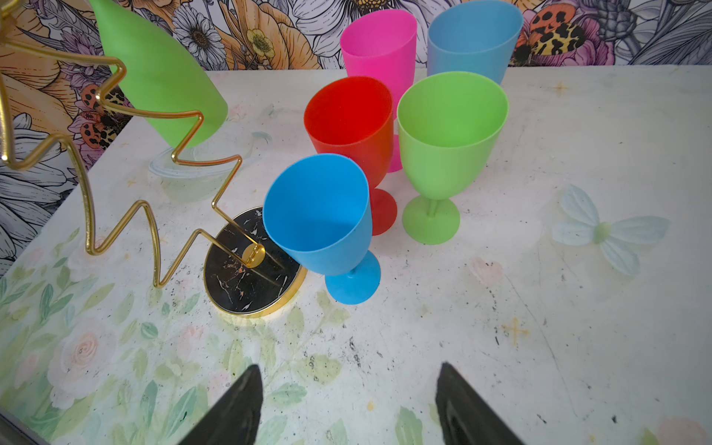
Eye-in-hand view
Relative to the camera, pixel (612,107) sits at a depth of 36.0 cm.
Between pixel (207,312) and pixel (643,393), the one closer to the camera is pixel (643,393).
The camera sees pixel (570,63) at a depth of 42.8 cm.
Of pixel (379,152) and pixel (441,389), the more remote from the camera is pixel (379,152).
